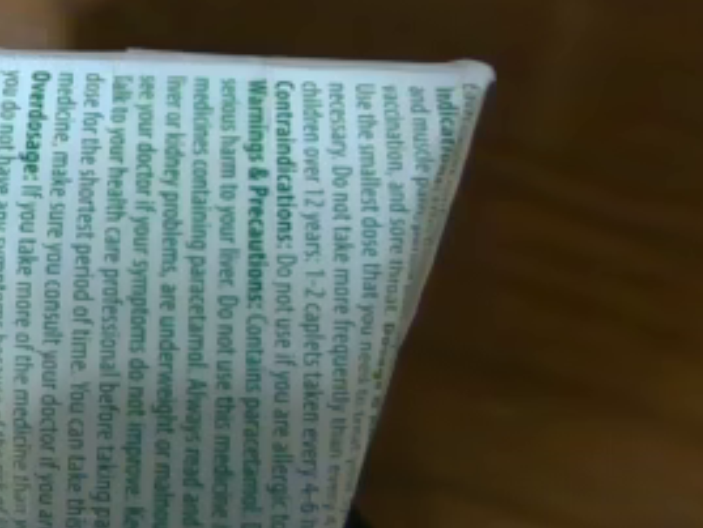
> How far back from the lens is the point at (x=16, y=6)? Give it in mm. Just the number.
98
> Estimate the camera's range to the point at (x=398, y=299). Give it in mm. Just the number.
71
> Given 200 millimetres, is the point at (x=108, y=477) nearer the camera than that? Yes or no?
Yes
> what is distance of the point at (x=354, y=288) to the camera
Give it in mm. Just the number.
69
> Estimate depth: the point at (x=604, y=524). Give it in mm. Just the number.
130
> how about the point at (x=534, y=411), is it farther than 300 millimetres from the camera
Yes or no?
No
